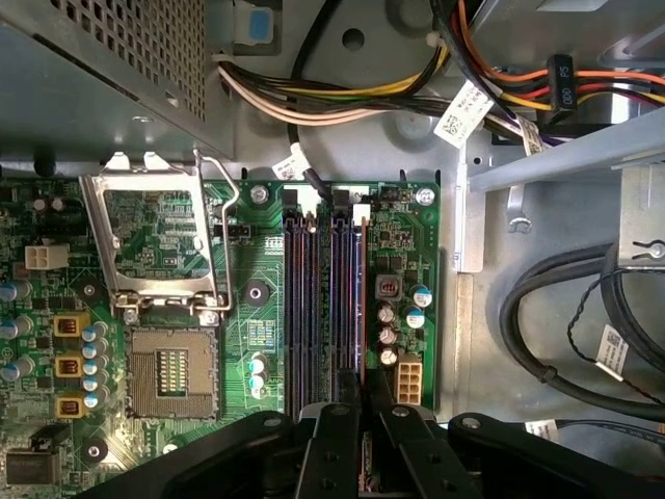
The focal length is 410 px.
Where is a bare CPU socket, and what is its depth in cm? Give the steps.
Location: (165, 364)
Edge pixels: (173, 330), (173, 417)
Size in the image = 417 - 330 = 87 px
Physical size ~ 4.0 cm
Distance = focal length * physical size / size in the image = 410 * 4.0 / 87 = 18.9 cm
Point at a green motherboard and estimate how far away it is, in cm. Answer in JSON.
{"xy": [264, 312], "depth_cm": 18.3}
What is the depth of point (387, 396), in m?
0.133
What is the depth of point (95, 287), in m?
0.183
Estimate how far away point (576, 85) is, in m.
0.158
